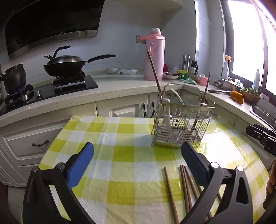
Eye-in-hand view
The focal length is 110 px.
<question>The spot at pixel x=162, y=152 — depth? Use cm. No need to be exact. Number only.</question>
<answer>28</answer>
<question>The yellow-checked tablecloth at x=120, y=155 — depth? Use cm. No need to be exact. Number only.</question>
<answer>27</answer>
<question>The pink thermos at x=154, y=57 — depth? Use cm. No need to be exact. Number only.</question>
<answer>59</answer>
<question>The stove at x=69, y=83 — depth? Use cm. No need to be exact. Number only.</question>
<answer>52</answer>
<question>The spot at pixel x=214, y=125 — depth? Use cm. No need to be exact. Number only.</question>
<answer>40</answer>
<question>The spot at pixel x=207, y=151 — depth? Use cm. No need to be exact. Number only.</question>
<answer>27</answer>
